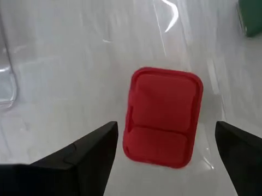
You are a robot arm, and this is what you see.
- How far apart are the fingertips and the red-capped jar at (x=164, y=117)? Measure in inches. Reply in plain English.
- The straight-line distance between the gripper tips and the red-capped jar at (x=164, y=117) is 0.3 inches.
